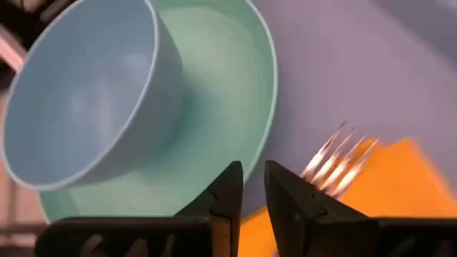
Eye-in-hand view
hmm, the napkin at 407,185... left of my hand or right? Answer: right
